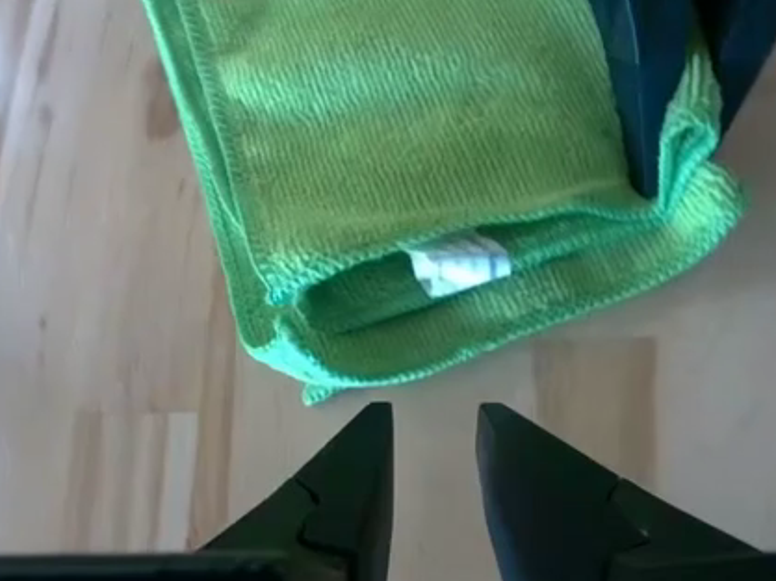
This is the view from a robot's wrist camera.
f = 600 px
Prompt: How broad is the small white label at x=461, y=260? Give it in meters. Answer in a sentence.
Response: The small white label at x=461, y=260 has a width of 0.013 m.

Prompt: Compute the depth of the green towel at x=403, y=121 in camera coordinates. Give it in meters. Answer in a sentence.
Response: The distance from the camera to the green towel at x=403, y=121 is 0.149 m.

